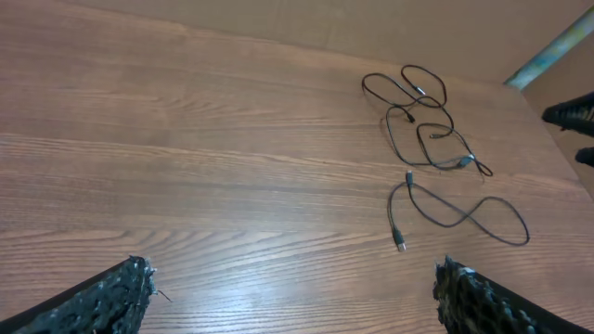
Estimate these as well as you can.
The spot at pixel (247, 186) is how far from the camera?
(A) 562 mm
(B) 295 mm
(C) 1070 mm
(D) 2036 mm
Answer: (A) 562 mm
What depth would a depth sensor at the camera report for the spot at pixel (150, 216)?
(A) 784 mm
(B) 485 mm
Answer: (B) 485 mm
depth from camera for the spot at pixel (550, 211)
(A) 1273 mm
(B) 766 mm
(C) 461 mm
Answer: (B) 766 mm
How long would a straight line from the spot at pixel (567, 61) to the spot at pixel (150, 216) be?
(A) 663 mm
(B) 358 mm
(C) 1229 mm
(D) 193 mm
Answer: (C) 1229 mm
Quick one: depth of the spot at pixel (567, 61)?
(A) 926 mm
(B) 1591 mm
Answer: (A) 926 mm
Depth reading at the spot at pixel (531, 194)?
(A) 1295 mm
(B) 777 mm
Answer: (B) 777 mm
